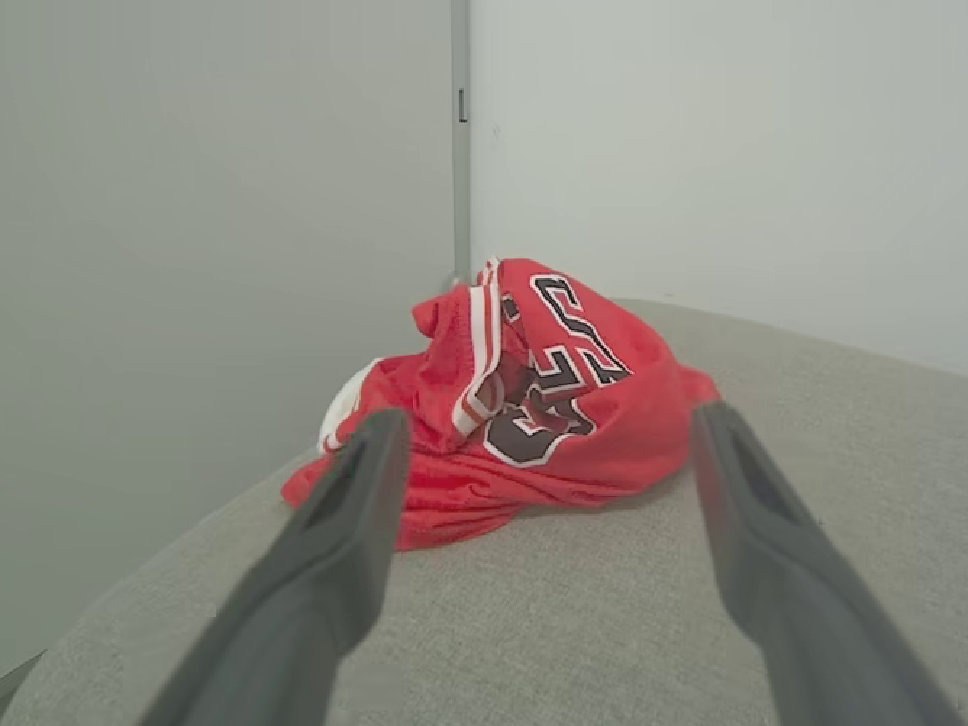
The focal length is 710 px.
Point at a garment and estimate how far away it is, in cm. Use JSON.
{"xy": [545, 391], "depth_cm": 33.1}
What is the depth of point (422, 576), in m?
0.305
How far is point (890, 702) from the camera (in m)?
0.060
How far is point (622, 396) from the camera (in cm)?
31.8
